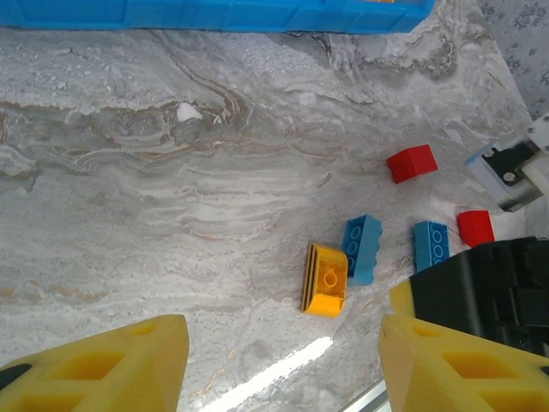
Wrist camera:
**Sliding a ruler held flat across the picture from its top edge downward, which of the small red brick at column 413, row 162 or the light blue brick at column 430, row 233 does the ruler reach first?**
The small red brick

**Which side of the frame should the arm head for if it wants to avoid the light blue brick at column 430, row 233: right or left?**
Left

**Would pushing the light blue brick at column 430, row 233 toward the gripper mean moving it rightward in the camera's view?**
No

